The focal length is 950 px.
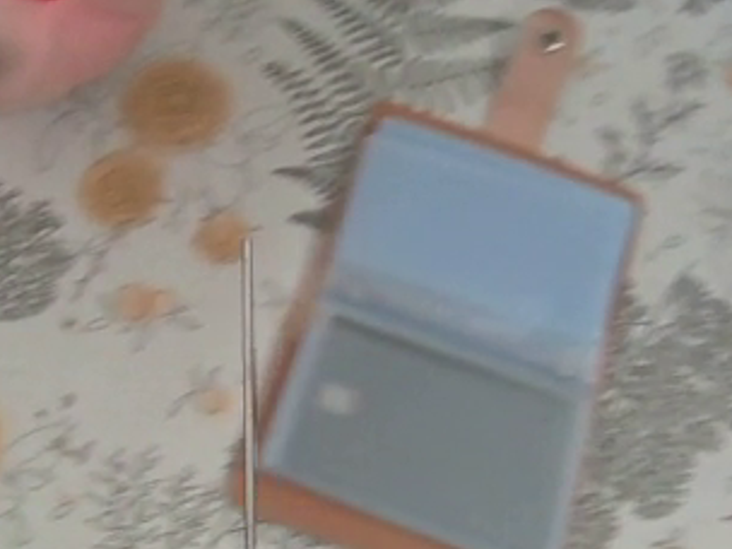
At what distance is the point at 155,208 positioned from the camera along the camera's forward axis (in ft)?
1.062

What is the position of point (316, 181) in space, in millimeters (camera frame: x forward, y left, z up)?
(342, 18, 33)

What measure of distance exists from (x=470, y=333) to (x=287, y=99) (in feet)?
0.362

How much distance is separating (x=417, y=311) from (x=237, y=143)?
90 mm

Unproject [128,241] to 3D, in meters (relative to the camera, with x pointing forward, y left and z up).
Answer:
(0.316, 0.081, 0.011)

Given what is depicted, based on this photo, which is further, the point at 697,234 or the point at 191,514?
the point at 697,234

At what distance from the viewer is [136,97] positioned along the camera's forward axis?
0.340m

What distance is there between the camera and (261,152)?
0.341m

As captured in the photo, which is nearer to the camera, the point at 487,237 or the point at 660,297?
the point at 487,237

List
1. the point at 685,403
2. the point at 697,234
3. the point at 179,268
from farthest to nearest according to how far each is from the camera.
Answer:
1. the point at 697,234
2. the point at 685,403
3. the point at 179,268

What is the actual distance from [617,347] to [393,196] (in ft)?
0.307

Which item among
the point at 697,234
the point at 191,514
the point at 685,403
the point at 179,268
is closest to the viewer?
the point at 191,514

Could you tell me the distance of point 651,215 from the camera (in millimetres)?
366

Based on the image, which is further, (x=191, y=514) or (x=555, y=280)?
(x=555, y=280)

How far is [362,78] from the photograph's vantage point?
1.195 ft

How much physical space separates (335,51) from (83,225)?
12.0 cm

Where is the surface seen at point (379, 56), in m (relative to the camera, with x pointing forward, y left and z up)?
(0.370, -0.004, 0.083)

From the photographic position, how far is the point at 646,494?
1.053 ft

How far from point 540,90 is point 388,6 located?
0.067 meters

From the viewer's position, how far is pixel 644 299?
13.80 inches

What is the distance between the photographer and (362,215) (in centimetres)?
32.2

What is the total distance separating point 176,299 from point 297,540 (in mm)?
88

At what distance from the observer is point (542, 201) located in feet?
1.130
